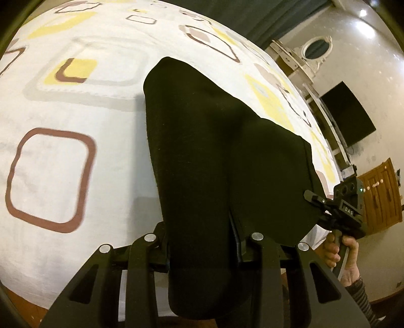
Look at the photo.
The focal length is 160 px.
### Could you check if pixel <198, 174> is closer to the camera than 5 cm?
No.

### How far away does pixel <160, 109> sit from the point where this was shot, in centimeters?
11.5

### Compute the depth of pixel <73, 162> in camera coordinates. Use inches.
4.2

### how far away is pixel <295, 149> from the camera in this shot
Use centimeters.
23.2

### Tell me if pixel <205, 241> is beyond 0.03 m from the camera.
Yes.

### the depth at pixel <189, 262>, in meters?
0.069

